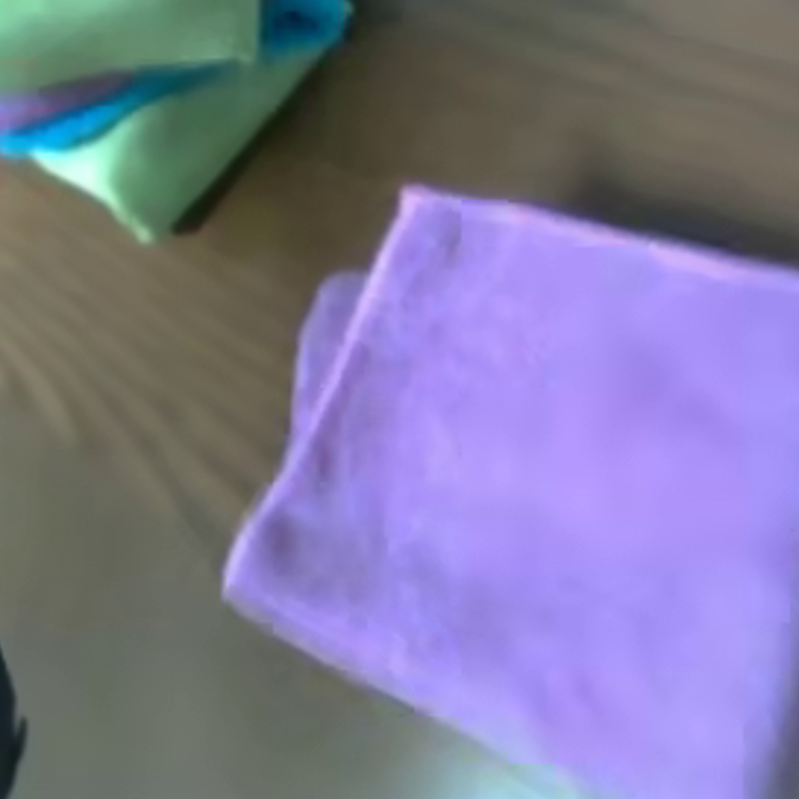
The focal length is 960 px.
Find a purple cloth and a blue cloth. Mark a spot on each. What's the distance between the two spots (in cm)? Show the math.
Purple cloth: at (550, 541), depth ≈ 23.2 cm
Blue cloth: at (306, 10), depth ≈ 36.1 cm
Difference across the image ≈ 19.2 cm
Depth difference = 36.1 − 23.2 = 12.9 cm
Straight-line distance = √(difference across the image² + depth difference²) = √(19.2² + 12.9²) = 23.1 cm
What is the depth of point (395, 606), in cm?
24.3
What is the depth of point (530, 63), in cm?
32.9
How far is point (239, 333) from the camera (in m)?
0.36
